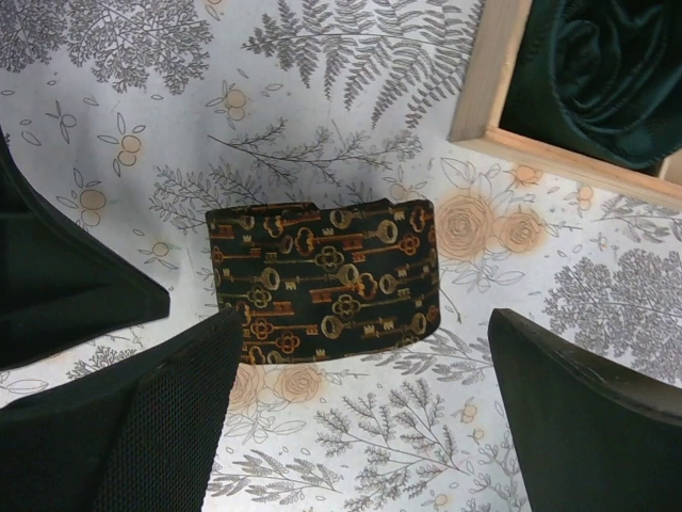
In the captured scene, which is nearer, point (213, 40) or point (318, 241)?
point (318, 241)

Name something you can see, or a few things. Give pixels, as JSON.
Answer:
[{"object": "dark rolled tie", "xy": [616, 75]}]

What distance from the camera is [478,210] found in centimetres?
28.7

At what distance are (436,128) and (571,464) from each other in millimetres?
222

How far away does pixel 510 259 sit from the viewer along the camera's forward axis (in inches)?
11.66

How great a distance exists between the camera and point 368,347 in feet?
0.70

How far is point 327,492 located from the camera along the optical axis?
30.6 centimetres

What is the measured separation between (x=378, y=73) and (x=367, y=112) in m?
0.02

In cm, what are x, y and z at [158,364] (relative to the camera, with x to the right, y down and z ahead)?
(-3.7, 2.2, 9.7)

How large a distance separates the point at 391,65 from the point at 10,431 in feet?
0.84

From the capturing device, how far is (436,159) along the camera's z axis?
27.8 cm

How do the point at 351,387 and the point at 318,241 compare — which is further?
the point at 351,387

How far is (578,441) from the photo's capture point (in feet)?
0.28

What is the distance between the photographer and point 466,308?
0.30m

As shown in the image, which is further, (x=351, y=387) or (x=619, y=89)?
(x=351, y=387)

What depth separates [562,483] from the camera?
0.302 ft

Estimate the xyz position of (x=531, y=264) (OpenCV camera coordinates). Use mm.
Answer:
(127, 5, 299)

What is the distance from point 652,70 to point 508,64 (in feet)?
0.28
